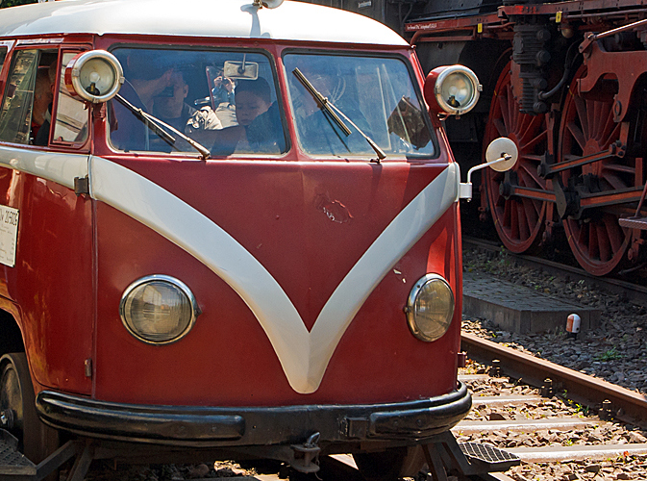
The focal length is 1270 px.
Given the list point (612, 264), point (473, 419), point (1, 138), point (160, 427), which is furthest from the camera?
point (612, 264)

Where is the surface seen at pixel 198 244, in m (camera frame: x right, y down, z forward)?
(-0.45, 0.02, 4.63)

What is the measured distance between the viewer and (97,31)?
16.0 ft

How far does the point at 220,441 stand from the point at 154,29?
1596 millimetres

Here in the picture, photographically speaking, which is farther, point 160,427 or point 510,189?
point 510,189

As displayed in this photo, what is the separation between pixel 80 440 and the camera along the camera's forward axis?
4792 mm

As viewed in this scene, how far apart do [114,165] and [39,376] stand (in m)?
0.89

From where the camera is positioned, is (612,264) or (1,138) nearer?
(1,138)

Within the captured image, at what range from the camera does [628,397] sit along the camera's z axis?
7.06 meters

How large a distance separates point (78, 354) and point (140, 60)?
3.79ft

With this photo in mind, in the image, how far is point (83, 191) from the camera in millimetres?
4589

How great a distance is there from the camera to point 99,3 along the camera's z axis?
17.0 feet

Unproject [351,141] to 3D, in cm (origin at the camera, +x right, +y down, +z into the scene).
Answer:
(11, -39, 505)

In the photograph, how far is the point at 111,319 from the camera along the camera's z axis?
459 centimetres

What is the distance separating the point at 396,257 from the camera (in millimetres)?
4929

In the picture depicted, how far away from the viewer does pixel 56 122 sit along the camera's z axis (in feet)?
16.2

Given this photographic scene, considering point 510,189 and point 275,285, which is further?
point 510,189

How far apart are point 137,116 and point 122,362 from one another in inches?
36.5

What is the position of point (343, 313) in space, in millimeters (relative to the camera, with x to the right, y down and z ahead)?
(75, 272, 4808)

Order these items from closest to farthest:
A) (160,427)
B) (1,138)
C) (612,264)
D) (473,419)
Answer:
(160,427) → (1,138) → (473,419) → (612,264)

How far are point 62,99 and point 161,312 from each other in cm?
99

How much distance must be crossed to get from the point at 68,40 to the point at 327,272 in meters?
1.38

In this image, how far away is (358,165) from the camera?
492cm
